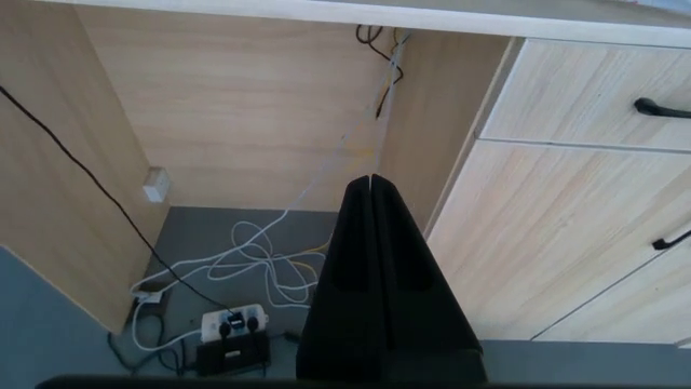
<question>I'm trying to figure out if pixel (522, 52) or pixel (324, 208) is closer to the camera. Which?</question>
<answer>Pixel (522, 52).</answer>
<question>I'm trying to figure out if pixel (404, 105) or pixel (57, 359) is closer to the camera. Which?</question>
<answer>Pixel (404, 105).</answer>
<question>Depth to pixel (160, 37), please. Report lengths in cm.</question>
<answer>78.6 centimetres.</answer>
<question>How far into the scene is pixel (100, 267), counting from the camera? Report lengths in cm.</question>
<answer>87.3 centimetres.</answer>
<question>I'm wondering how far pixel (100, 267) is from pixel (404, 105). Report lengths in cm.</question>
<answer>81.4 centimetres.</answer>
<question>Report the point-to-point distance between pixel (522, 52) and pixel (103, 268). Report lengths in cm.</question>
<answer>98.7 centimetres.</answer>
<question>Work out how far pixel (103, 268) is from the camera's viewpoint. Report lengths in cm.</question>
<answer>88.3 centimetres.</answer>
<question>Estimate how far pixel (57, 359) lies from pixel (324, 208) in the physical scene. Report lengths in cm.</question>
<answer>83.4 centimetres.</answer>
